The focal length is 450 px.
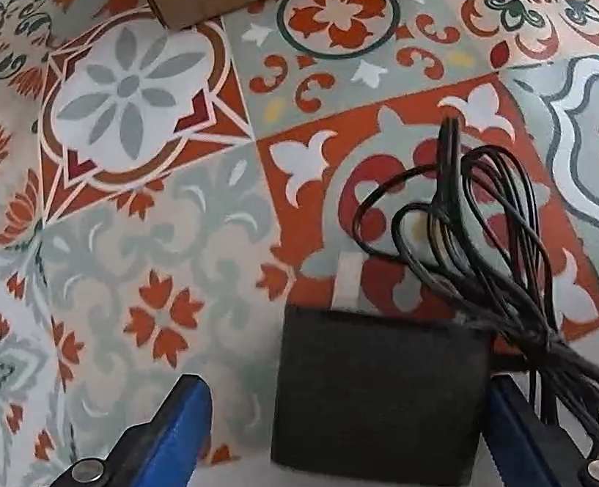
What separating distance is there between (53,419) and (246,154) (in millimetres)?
120

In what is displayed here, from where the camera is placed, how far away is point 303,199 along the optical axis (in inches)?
5.79

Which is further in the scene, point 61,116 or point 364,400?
point 61,116

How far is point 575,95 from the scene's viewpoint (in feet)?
0.475

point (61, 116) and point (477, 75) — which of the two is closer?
point (477, 75)

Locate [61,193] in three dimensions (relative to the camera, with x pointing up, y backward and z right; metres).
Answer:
(0.021, -0.165, -0.097)

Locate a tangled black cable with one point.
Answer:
(482, 244)

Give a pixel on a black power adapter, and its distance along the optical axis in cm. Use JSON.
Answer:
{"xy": [376, 402], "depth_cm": 9.9}

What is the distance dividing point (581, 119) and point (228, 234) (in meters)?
0.136

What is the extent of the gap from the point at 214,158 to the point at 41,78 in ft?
0.384

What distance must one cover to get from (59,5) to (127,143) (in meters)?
0.128

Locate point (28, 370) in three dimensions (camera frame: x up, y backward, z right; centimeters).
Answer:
(-4.6, -14.5, -10.5)

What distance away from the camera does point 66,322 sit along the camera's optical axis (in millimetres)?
148

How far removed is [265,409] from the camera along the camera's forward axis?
0.130m

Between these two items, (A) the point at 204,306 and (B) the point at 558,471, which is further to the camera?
(A) the point at 204,306

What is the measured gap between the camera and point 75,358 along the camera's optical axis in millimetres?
144

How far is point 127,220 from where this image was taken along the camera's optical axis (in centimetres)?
15.5

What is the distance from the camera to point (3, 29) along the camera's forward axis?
213 millimetres

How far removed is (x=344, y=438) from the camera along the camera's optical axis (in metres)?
0.099
